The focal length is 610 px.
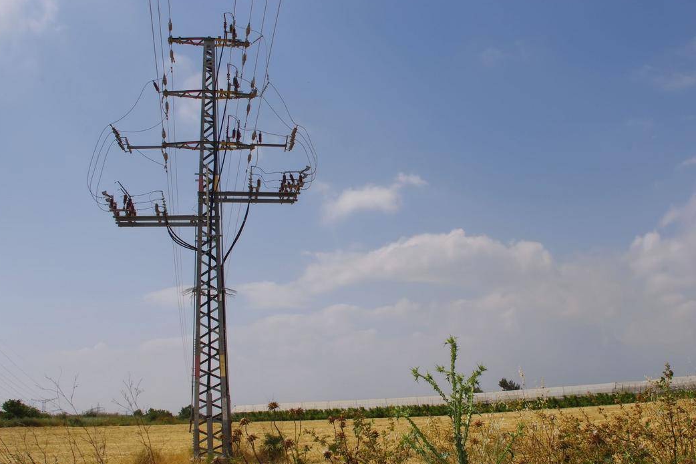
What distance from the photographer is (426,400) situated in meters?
32.1

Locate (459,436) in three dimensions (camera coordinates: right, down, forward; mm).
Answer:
(607, 1118, 3321)

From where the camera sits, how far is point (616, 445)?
4449 mm

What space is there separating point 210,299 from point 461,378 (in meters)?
10.4

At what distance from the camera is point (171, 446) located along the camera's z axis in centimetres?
1788

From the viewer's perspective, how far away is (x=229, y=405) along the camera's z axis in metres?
12.5

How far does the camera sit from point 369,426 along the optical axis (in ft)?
16.6

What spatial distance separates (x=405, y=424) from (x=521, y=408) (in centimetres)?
1293

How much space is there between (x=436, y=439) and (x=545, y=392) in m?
1.32

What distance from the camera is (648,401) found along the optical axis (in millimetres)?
5752

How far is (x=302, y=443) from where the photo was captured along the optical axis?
15459 millimetres

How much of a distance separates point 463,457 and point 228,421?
31.8 ft

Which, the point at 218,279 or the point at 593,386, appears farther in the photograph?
the point at 593,386

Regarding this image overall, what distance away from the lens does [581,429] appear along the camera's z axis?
5210 millimetres

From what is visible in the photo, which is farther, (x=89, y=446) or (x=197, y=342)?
(x=89, y=446)

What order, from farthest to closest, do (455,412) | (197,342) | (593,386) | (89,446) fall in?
(593,386) → (89,446) → (197,342) → (455,412)

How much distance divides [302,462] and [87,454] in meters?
13.1

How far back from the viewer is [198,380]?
42.9 ft

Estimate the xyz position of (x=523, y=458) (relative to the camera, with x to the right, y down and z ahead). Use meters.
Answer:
(1.42, 1.83, 4.90)

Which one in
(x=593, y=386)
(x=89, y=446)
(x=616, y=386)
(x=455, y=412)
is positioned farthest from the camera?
(x=593, y=386)

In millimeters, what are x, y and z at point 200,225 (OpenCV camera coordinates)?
(-3283, -147, 13870)

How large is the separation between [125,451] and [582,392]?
20.5 metres
